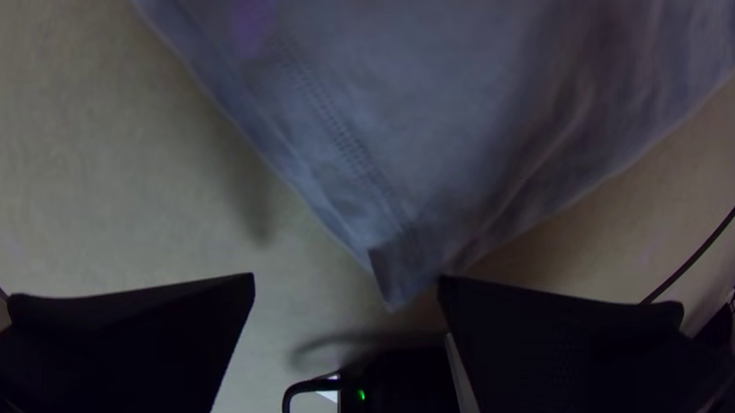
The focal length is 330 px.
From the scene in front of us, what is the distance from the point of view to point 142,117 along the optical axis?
0.093m

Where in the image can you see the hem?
(330, 117)

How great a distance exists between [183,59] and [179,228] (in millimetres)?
67

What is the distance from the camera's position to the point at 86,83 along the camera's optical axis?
0.271 feet

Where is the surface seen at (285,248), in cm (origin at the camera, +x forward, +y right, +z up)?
(12.5, -3.2, -1.6)

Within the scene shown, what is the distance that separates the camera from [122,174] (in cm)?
10.3

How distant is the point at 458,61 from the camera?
3.64 inches

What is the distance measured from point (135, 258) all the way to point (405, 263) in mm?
123

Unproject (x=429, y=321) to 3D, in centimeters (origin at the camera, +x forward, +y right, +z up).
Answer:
(15.4, 3.1, -5.7)

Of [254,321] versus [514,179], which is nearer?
[514,179]

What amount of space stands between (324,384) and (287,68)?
5.89 inches

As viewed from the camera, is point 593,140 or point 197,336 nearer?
point 197,336

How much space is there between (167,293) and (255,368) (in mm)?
133

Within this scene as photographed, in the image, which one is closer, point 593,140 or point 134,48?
point 134,48

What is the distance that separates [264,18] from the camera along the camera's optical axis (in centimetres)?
8.2

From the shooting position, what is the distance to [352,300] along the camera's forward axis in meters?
0.142

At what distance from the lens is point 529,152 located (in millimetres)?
108

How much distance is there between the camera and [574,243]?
13.6 cm
